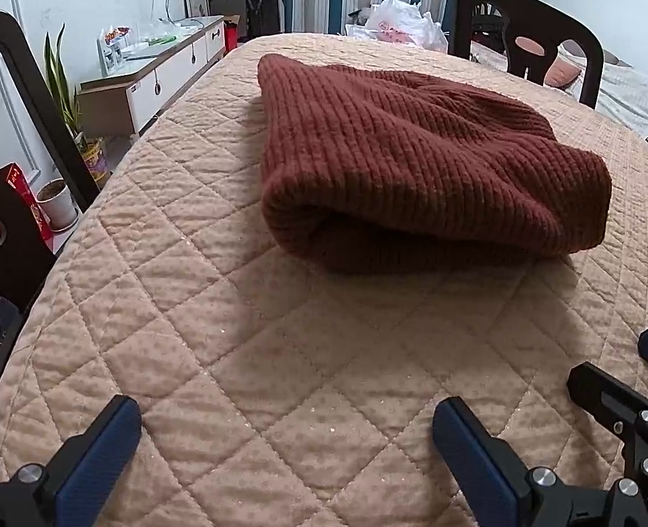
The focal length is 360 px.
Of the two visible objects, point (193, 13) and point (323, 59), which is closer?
point (323, 59)

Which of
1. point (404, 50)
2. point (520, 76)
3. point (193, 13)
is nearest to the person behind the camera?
point (404, 50)

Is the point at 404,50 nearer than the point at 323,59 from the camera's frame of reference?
No

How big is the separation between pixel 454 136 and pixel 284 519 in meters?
0.18

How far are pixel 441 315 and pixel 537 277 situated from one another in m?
0.07

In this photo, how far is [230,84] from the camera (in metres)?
0.29

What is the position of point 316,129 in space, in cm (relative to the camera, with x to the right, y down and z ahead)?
(-0.2, -5.0, 12.5)

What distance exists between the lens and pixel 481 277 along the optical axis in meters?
0.16

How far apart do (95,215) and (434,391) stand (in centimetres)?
18.3

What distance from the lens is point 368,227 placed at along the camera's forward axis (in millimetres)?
131

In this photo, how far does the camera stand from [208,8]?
268.9 cm

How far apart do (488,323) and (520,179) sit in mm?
64

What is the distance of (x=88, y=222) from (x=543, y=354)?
0.23 m

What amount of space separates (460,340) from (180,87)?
2.15 m

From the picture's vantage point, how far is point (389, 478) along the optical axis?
0.10 metres

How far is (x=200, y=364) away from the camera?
0.12 metres

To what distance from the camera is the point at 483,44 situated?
2.63m

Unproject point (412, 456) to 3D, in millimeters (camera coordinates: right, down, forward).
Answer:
(30, 62, 101)

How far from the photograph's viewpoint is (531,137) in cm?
15.0

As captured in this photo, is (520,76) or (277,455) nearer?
(277,455)

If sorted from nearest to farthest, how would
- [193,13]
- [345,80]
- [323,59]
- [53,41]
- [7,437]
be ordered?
[7,437] → [345,80] → [323,59] → [53,41] → [193,13]

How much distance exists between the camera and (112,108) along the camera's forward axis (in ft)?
4.14

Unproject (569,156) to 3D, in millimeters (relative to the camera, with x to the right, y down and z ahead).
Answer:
(113, -51, 129)
